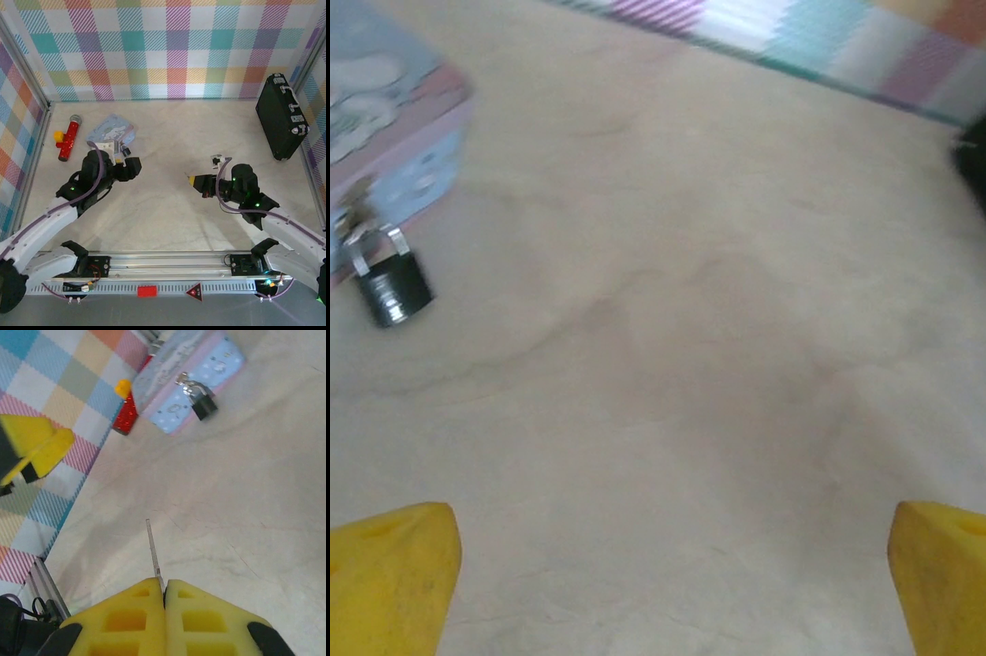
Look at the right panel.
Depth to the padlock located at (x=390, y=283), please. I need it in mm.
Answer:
About 260 mm
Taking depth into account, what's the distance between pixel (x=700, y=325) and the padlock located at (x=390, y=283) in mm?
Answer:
About 186 mm
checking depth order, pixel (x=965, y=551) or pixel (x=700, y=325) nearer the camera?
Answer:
Pixel (x=965, y=551)
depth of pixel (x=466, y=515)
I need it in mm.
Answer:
About 248 mm
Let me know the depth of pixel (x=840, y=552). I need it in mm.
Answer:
About 321 mm
